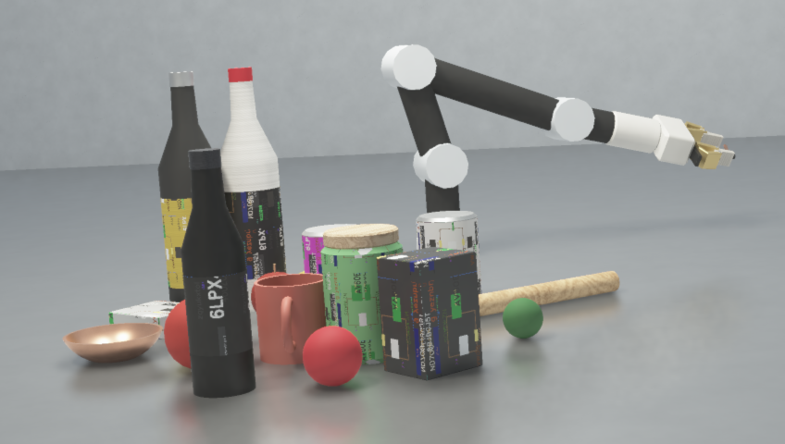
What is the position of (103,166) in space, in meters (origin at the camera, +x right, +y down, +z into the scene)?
(-0.907, -0.173, 4.236)

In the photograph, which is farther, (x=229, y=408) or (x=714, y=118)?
(x=714, y=118)

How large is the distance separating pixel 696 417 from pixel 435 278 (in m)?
0.29

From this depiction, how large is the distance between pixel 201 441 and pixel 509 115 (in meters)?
1.00

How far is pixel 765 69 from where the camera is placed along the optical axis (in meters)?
3.69

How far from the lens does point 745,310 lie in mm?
1492

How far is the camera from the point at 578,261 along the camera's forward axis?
1887mm

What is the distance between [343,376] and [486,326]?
287 millimetres

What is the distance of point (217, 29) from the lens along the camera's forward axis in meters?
4.11

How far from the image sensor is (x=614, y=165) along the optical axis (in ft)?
10.51

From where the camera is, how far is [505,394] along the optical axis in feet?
3.96

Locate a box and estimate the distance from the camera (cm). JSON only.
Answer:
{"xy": [429, 312], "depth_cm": 127.3}

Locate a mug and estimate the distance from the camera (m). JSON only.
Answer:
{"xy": [288, 315], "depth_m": 1.340}

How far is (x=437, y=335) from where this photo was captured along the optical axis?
4.202 ft

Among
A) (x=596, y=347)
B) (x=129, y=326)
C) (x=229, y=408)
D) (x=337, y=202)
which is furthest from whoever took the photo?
(x=337, y=202)

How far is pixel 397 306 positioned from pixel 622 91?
2.63 metres

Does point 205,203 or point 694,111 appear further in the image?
point 694,111

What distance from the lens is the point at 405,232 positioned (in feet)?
7.52

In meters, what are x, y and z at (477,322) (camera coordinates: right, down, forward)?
(0.082, 0.098, 1.312)
